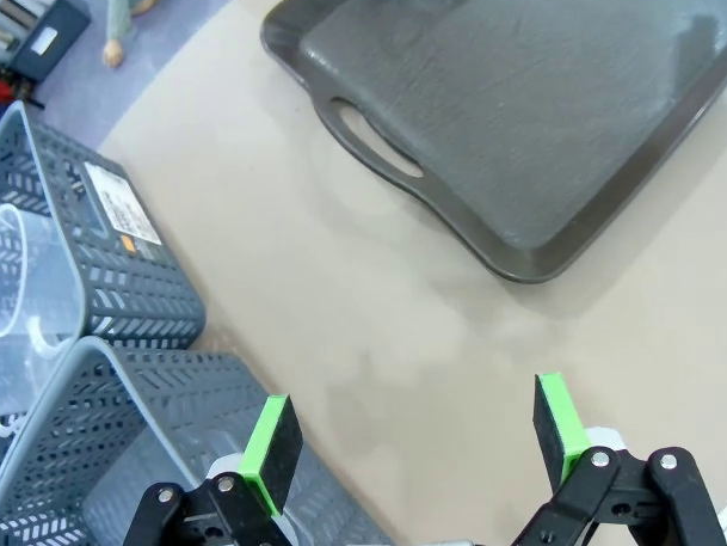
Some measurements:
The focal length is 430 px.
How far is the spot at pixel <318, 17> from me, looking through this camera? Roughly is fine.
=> 12 inches
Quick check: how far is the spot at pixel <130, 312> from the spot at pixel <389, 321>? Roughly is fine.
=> 6 inches
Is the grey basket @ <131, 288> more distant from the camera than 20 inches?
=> No
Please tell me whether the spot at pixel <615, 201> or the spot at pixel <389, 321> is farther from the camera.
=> The spot at pixel <389, 321>
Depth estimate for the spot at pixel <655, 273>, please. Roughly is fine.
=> 9 inches
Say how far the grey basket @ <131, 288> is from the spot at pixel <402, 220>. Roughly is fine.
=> 7 inches
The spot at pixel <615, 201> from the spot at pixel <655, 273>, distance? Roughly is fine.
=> 2 inches
